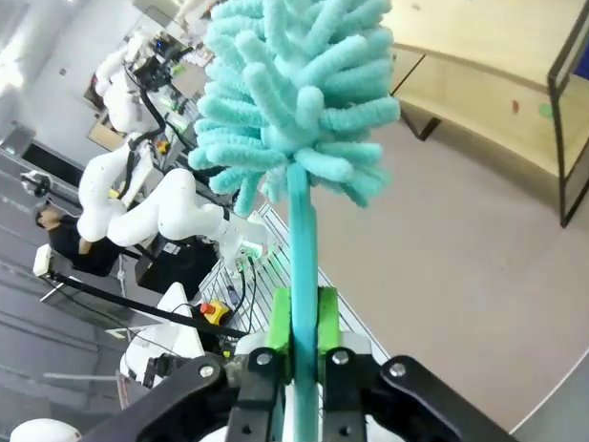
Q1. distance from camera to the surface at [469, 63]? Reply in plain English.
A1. That's 13.6 in.

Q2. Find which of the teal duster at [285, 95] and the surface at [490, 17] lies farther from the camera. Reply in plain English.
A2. The more distant is the surface at [490, 17].

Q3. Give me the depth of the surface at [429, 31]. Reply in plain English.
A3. 16.0 in or so.

